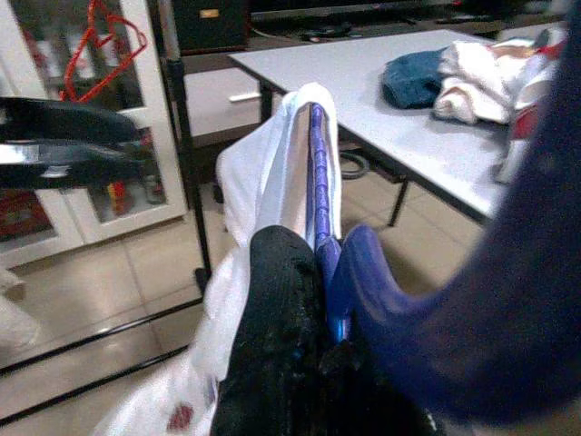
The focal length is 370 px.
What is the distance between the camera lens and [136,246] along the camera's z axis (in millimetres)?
1354

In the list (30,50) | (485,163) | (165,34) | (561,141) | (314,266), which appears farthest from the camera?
(30,50)

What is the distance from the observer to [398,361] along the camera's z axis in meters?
0.066

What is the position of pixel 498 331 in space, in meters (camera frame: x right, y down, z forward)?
(0.035, 0.019, 0.060)

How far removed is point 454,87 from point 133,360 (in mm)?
1022

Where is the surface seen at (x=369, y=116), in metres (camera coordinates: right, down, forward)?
(0.123, -0.153, 0.555)

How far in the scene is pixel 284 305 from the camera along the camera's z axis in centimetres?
6.8

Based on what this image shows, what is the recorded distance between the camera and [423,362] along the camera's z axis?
0.207 feet

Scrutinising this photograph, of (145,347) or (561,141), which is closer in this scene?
(561,141)

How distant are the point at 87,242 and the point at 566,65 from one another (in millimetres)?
1506

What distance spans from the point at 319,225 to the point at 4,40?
114.4 cm

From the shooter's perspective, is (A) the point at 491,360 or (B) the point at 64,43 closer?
(A) the point at 491,360

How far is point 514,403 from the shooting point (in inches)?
2.38

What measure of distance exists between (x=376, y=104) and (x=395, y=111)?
0.119 feet

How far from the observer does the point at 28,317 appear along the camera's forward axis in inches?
42.32

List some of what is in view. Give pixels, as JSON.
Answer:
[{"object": "blue plastic hanger", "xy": [320, 194]}]

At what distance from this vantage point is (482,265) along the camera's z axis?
0.064 m

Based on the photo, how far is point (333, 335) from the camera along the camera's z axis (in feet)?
0.231
